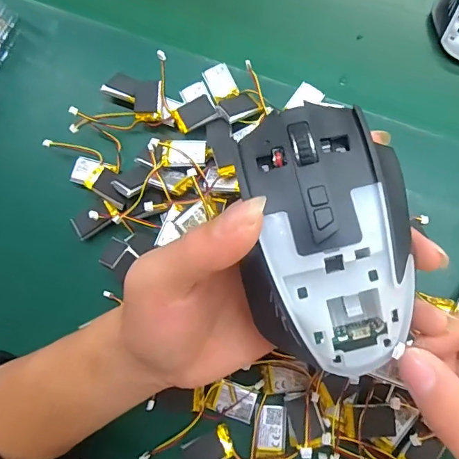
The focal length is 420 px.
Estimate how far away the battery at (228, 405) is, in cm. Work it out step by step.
Opposite edges: (207, 392), (256, 408)
Actual size: about 3.4 cm
Apparent size = sqrt((256 - 207)^2 + (408 - 392)^2) = 52 px
Distance = focal length * actual size / apparent size = 420 * 3.4 / 52 = 27.5 cm
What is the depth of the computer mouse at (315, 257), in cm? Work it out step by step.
Opposite edges: (322, 104), (332, 375)
Actual size: about 11.4 cm
Apparent size = sqrt((332 - 322)^2 + (375 - 104)^2) = 271 px
Distance = focal length * actual size / apparent size = 420 * 11.4 / 271 = 17.7 cm
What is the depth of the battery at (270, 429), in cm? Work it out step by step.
Opposite edges: (272, 404), (269, 453)
Actual size: about 3.1 cm
Apparent size = sqrt((272 - 269)^2 + (453 - 404)^2) = 49 px
Distance = focal length * actual size / apparent size = 420 * 3.1 / 49 = 26.6 cm
